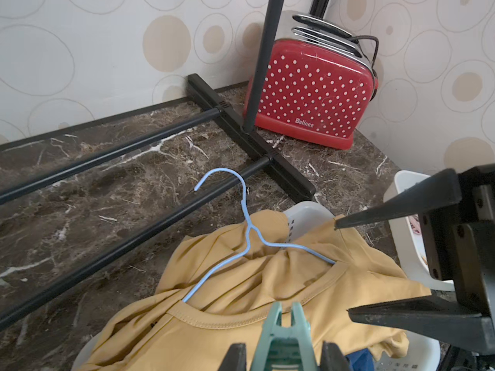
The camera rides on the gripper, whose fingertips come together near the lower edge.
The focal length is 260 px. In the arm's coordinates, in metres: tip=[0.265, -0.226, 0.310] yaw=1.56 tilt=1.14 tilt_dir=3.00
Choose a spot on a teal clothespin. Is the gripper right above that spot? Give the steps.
Teal clothespin: at (284, 350)
Spot straight below the gripper: (283, 356)
Offset right in the image ≈ 0.001 m
Offset up in the image ≈ 0.002 m
Image right, in the arm's axes = (cos(yaw), sin(yaw)) = (cos(1.56), sin(1.56)) = (0.011, 1.000)
Image up, in the arm's axes = (-sin(yaw), cos(yaw)) = (-1.000, 0.011)
Move = offset right × image right + offset up × image up = 0.001 × (0.011, 1.000) + 0.002 × (-1.000, 0.011) = (-0.002, 0.001) m
New position = tip + move = (0.265, -0.226) + (-0.002, 0.001) = (0.263, -0.225) m
Length of the move = √((-0.002)² + 0.001²) = 0.002 m
Lined up (within 0.02 m)? 0.002 < 0.02, so yes
